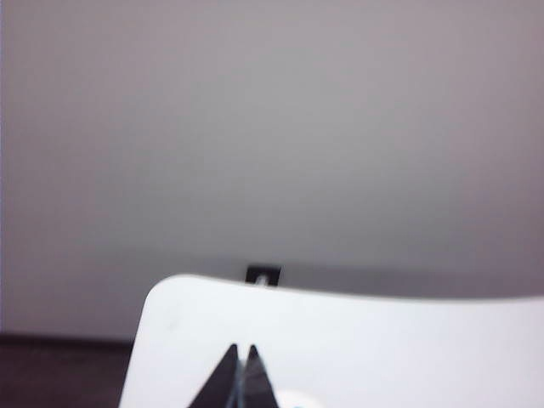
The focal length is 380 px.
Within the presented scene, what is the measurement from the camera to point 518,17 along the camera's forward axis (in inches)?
26.97

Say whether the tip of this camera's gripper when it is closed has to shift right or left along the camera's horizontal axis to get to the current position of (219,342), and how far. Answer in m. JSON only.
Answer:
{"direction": "left", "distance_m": 0.062}

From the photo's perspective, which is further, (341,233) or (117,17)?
(341,233)

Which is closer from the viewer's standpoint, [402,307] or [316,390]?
[316,390]

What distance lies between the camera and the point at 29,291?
103.1 cm

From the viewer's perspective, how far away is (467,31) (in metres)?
0.69

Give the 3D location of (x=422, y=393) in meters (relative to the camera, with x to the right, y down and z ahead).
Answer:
(0.167, 0.220, 0.451)

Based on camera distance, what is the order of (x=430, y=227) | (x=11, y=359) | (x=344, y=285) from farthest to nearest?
(x=11, y=359)
(x=344, y=285)
(x=430, y=227)

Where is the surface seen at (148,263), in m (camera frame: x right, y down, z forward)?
(-0.331, 0.147, 0.978)

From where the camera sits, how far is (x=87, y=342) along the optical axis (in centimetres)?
114.3

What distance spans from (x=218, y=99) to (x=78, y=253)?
53.8 centimetres

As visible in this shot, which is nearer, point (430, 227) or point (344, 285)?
point (430, 227)

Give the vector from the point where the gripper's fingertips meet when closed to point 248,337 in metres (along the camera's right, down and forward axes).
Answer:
(-0.029, 0.126, 0.383)

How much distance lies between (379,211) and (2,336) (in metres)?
1.14

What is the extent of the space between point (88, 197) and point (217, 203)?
281mm

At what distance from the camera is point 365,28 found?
2.240 feet

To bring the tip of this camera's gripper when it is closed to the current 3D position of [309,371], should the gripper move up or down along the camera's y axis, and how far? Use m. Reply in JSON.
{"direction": "down", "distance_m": 0.157}

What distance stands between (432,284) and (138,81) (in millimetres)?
876

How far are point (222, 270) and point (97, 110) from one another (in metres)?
0.48

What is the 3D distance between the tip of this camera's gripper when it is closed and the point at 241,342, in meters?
0.40

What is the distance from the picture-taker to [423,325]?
1.775 feet

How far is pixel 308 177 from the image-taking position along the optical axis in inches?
33.50

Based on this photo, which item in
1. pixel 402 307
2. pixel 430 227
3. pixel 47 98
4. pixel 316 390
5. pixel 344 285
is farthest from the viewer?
pixel 344 285

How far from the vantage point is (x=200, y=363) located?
0.44 meters

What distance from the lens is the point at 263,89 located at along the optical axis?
2.416ft

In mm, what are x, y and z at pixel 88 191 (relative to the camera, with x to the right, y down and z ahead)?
(-418, -29, 851)

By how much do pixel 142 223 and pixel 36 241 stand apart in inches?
10.46
